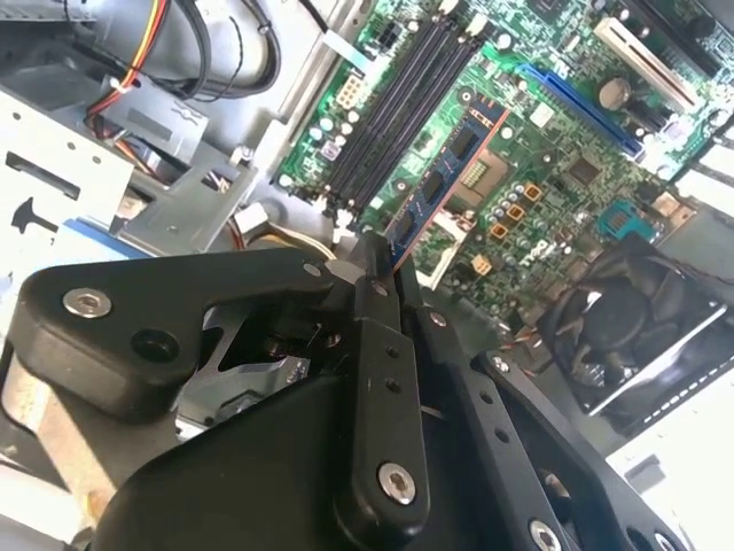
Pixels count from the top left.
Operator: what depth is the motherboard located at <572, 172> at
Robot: About 32.7 cm
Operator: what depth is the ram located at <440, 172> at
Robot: About 14.0 cm
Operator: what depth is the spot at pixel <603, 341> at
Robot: About 27.4 cm
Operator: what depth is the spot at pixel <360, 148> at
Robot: About 31.3 cm
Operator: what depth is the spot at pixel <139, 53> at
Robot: About 24.2 cm
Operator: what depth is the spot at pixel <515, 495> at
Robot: About 6.8 cm
